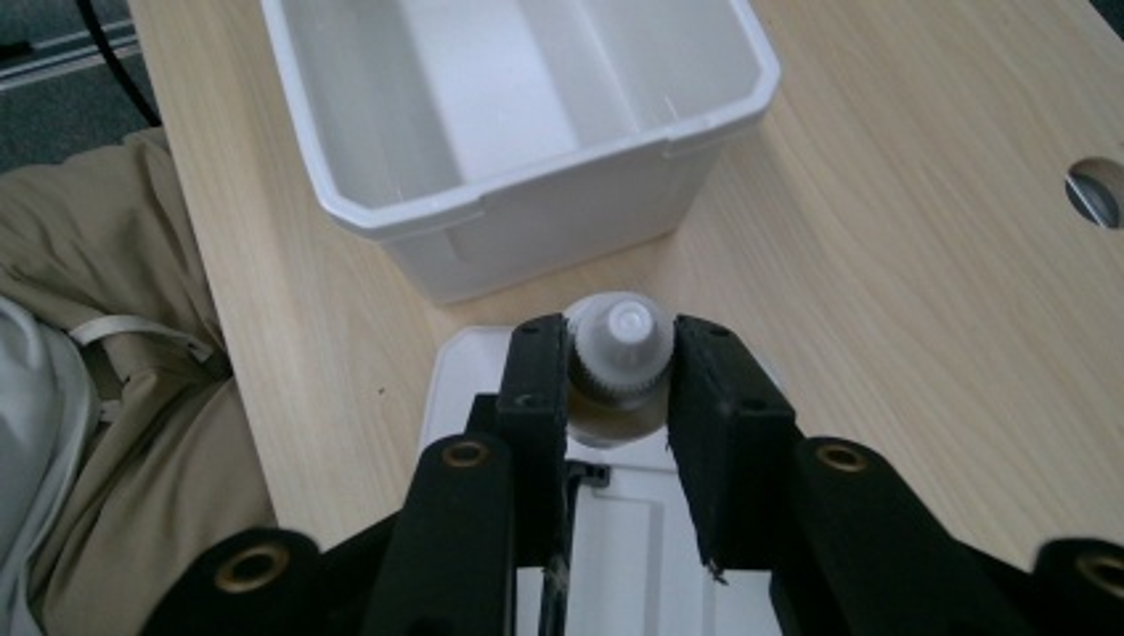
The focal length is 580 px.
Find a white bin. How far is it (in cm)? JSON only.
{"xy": [512, 125], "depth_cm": 35.4}
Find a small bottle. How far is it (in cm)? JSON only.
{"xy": [621, 327], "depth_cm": 9.5}
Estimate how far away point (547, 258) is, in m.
0.297
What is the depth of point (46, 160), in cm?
106.2
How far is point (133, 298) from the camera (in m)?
0.414
